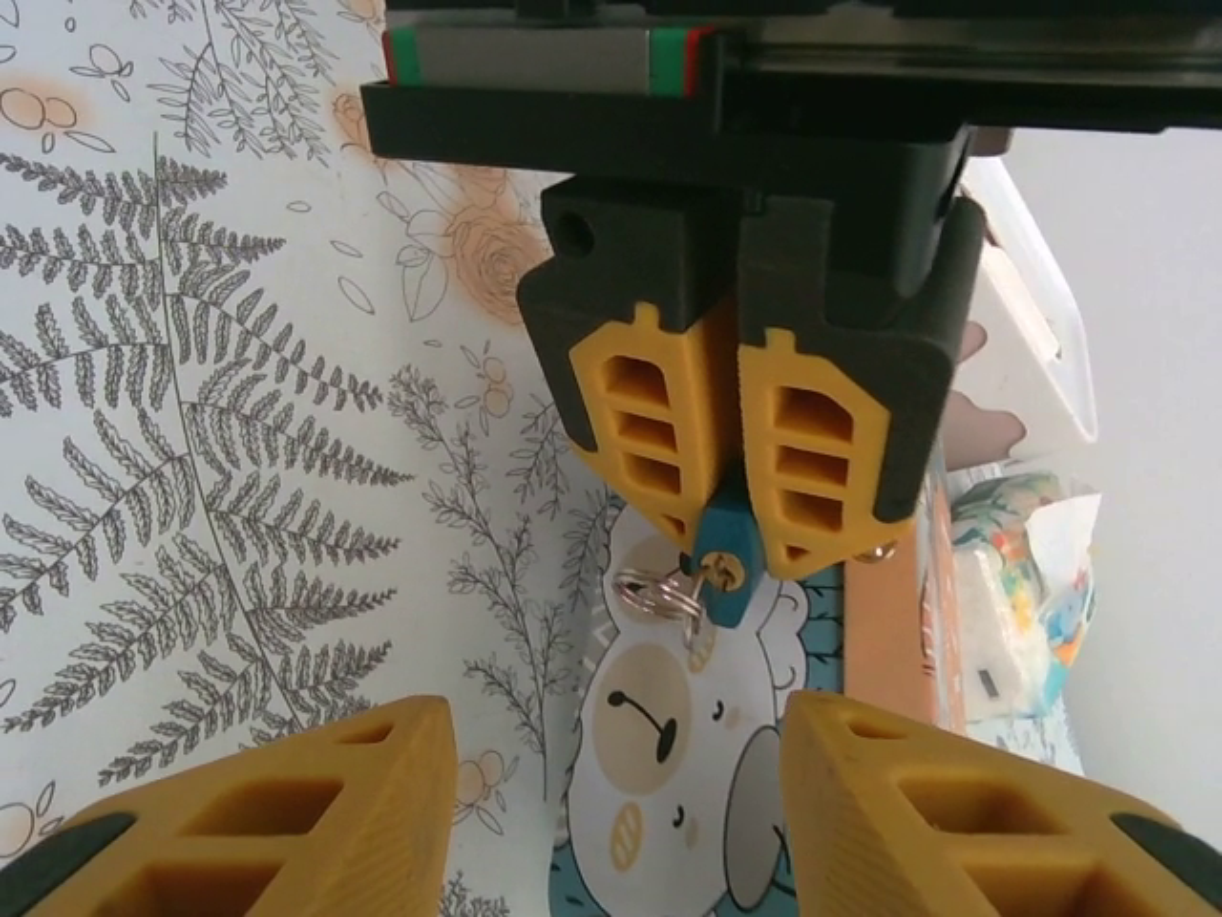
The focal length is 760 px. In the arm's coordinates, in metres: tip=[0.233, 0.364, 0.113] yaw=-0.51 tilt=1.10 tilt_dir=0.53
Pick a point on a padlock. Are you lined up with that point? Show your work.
Padlock: at (720, 541)
Spot straight below the gripper: (285, 754)
Gap right in the picture ~ 0.030 m
Gap up in the picture ~ 0.032 m
Picture right, in the arm's axes = (cos(yaw), sin(yaw)) = (cos(-0.51), sin(-0.51)) = (0.873, -0.488)
Picture up, in the arm's axes = (-sin(yaw), cos(yaw)) = (0.488, 0.873)
Move = gap right * picture right + gap up * picture up = 0.030 * (0.873, -0.488) + 0.032 * (0.488, 0.873) = (0.042, 0.013) m
New position = tip + move = (0.233, 0.364) + (0.042, 0.013) = (0.275, 0.377) m
Distance to move = sqrt(0.042**2 + 0.013**2) = 0.044 m
Lined up (within 0.02 m)? 0.044 >= 0.02, so no
